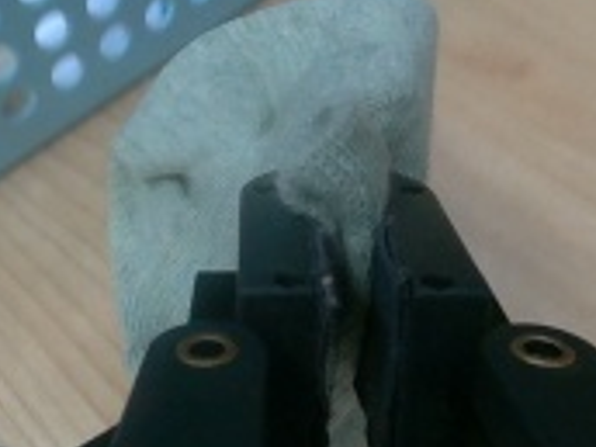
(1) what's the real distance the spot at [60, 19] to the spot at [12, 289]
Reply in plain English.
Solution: It's about 6.8 centimeters.
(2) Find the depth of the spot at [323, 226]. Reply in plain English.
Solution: Around 9.0 centimeters.
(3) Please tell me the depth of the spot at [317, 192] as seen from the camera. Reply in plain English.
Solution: The depth is 9.0 centimeters.
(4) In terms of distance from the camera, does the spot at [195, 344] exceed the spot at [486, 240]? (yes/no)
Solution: no
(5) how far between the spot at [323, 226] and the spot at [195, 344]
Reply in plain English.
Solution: That's roughly 2.4 centimeters.
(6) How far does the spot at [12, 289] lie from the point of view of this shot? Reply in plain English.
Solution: Approximately 18.4 centimeters.
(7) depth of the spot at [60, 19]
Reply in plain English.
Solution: It's 17.9 centimeters away.
